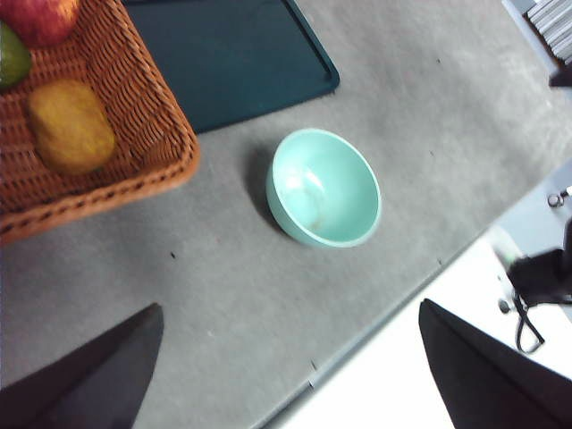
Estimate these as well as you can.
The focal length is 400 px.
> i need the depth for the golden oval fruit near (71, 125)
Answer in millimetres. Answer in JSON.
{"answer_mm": 295}
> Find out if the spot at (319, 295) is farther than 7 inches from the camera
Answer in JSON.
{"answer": true}
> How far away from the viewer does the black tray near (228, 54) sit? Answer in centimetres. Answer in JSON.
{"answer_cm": 45.4}
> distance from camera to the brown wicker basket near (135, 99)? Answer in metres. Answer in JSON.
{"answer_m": 0.336}
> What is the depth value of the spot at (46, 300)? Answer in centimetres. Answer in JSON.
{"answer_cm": 29.1}
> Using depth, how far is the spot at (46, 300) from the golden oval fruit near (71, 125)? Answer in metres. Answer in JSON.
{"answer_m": 0.127}
